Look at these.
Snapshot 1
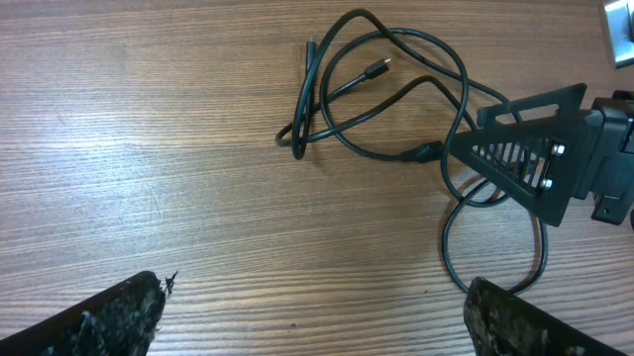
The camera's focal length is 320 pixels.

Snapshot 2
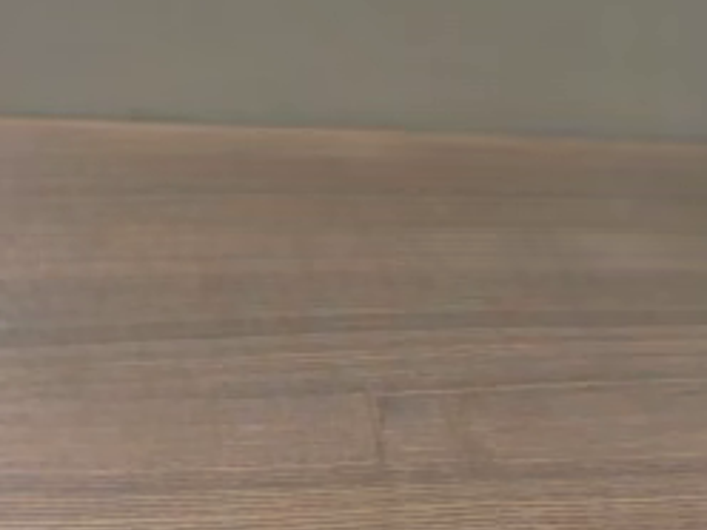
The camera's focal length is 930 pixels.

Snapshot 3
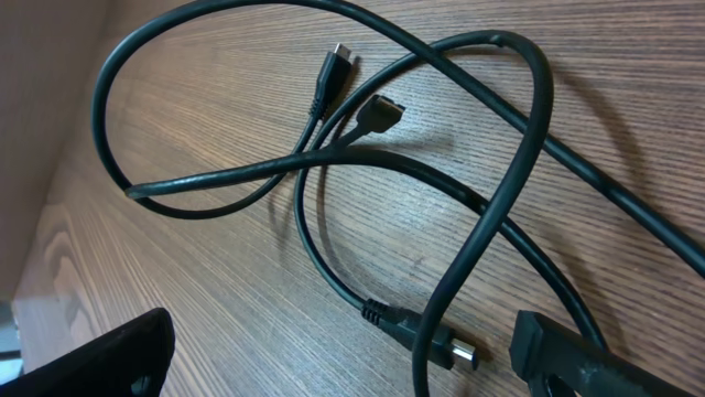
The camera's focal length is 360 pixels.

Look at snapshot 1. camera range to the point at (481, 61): 0.350 m
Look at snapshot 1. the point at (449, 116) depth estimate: 0.340 m
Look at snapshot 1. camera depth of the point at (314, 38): 0.325 m
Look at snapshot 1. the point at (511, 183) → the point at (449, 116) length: 0.152 m
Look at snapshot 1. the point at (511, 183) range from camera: 0.205 m
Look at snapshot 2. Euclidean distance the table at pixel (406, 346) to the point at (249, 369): 0.072 m
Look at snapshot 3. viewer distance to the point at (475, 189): 0.154 m
